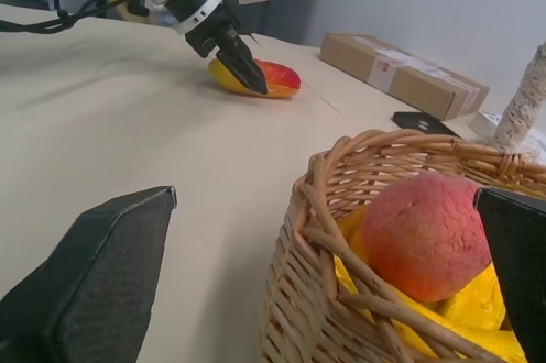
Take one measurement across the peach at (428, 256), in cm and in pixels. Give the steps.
Physical size: about 5.6 cm
Endpoints: (414, 177), (436, 300)
Size in pixels = sqrt((436 - 414)^2 + (300 - 177)^2) = 125 px
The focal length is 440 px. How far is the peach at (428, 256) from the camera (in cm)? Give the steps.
Distance = focal length * physical size / size in pixels = 440 * 5.6 / 125 = 19.7 cm
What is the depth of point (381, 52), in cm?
76.9
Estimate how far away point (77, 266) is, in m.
0.06
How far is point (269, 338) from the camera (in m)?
0.18
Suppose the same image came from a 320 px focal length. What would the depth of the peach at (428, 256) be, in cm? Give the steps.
Distance = focal length * physical size / size in pixels = 320 * 5.6 / 125 = 14.3 cm
